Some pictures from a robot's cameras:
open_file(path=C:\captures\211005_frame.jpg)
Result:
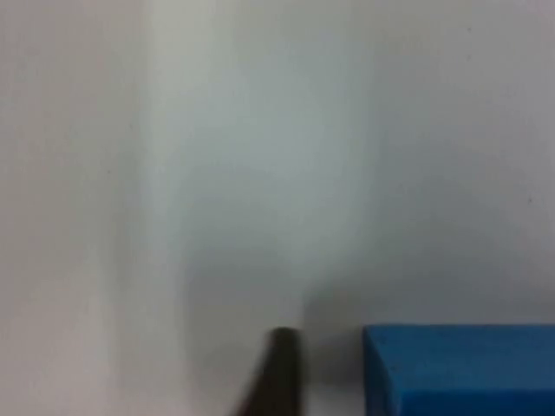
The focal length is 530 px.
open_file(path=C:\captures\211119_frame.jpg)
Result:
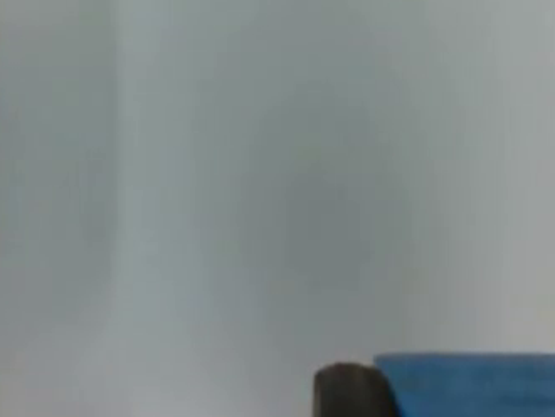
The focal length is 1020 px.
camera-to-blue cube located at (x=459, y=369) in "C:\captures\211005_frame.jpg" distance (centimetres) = 9
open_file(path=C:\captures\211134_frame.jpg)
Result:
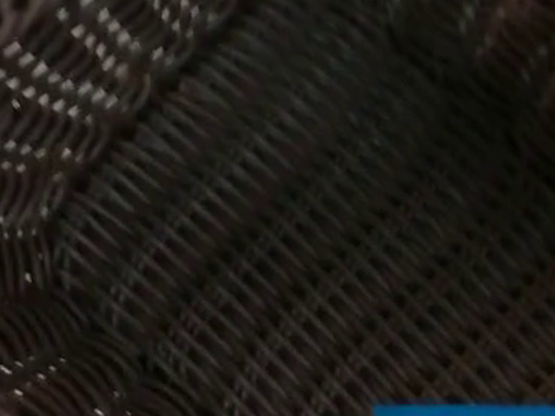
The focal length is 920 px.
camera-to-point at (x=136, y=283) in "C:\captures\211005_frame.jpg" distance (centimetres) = 13
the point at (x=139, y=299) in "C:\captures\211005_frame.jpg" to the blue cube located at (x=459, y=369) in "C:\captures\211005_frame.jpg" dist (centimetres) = 8
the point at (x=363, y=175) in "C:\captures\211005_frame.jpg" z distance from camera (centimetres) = 13
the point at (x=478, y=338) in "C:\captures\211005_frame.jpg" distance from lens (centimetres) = 11
